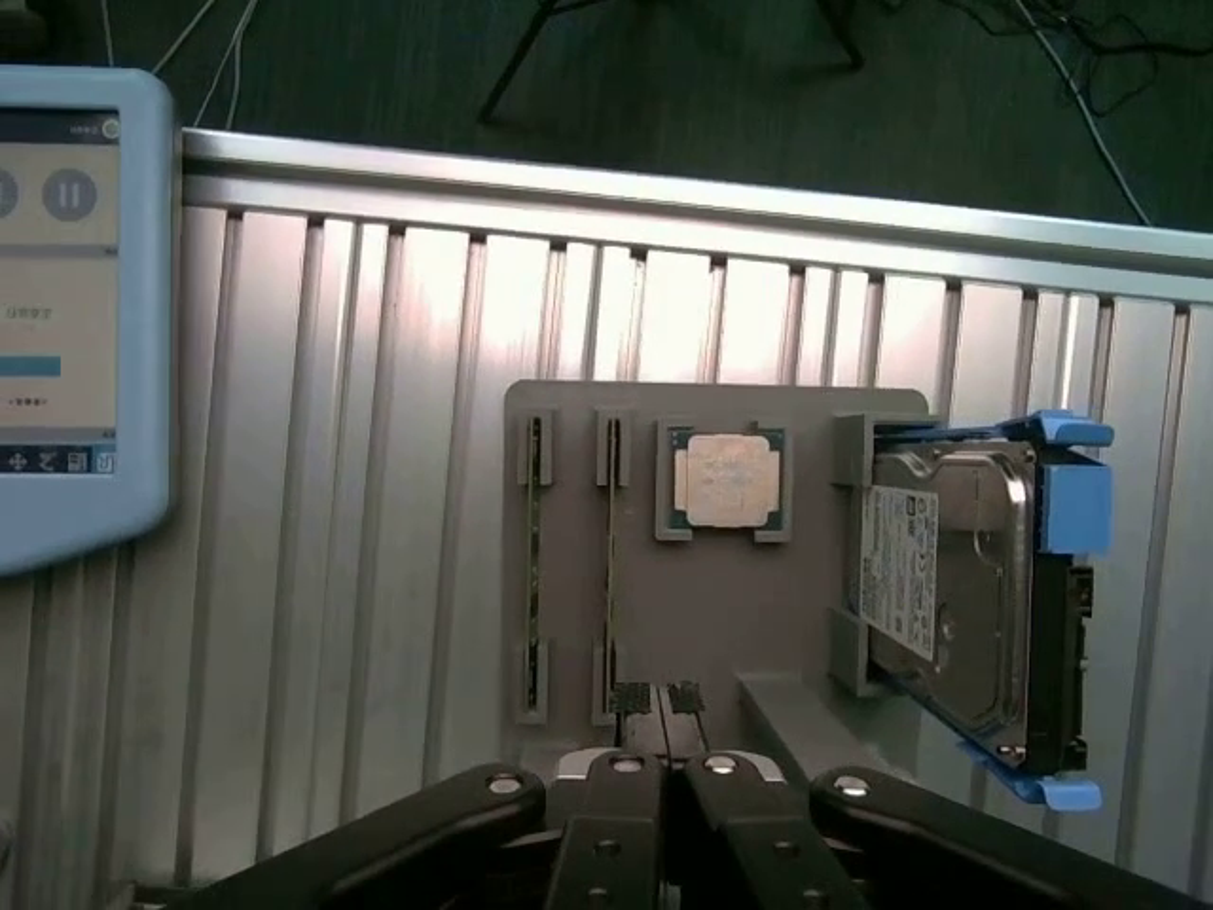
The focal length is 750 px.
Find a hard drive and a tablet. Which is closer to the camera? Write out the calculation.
Hard drive: pixel (923, 569), depth ~ 27.9 cm
Tablet: pixel (55, 285), depth ~ 33.2 cm
Comparison: 27.9 < 33.2
Closer to the camera: hard drive
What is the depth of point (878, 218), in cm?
37.1
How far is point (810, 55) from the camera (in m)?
1.193
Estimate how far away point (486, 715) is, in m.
0.368
